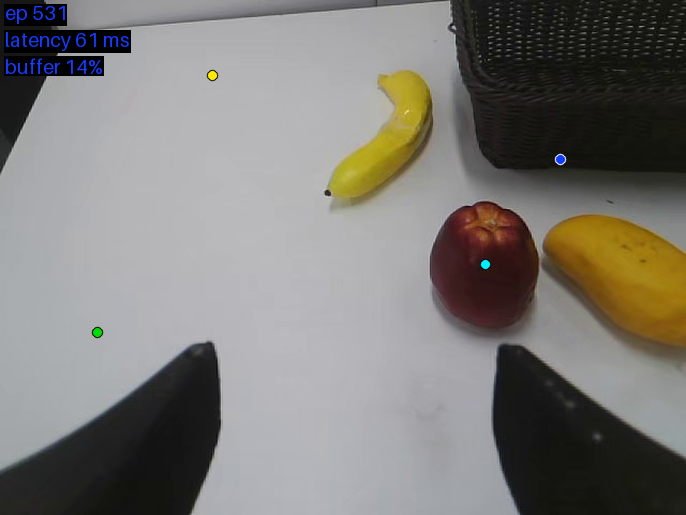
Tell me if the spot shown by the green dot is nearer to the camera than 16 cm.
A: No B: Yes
A
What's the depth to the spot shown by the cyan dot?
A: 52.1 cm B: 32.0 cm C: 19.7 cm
B
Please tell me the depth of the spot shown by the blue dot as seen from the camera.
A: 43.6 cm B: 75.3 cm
A
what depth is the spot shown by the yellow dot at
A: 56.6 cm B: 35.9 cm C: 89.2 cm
A
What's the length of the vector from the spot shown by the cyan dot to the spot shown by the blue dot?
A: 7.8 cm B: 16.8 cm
B
